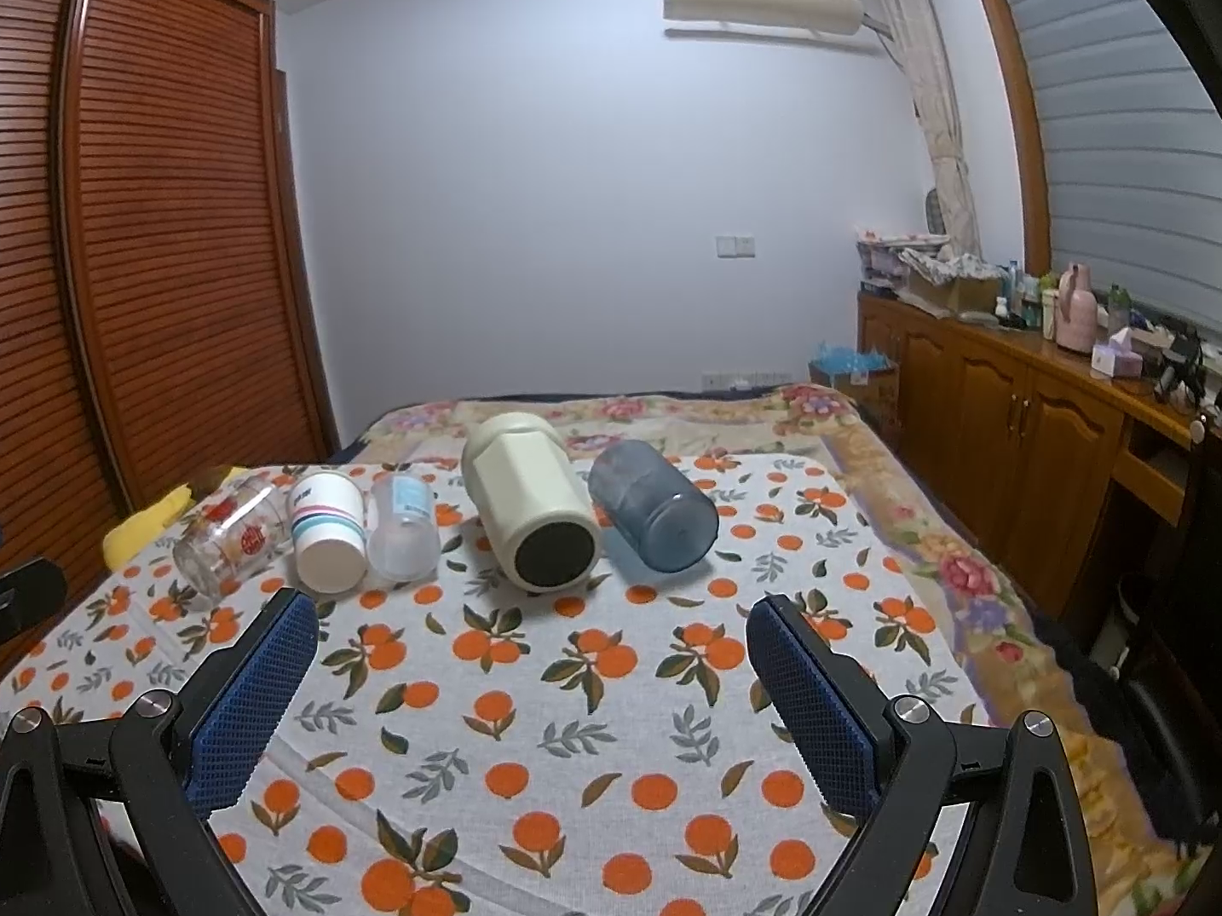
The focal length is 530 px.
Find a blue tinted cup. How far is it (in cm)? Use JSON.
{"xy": [654, 506], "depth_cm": 34.2}
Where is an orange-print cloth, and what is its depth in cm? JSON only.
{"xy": [547, 732], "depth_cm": 24.1}
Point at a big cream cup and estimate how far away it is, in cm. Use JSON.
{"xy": [534, 515], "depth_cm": 32.2}
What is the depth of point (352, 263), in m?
2.25
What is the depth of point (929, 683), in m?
0.21
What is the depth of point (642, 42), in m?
1.69
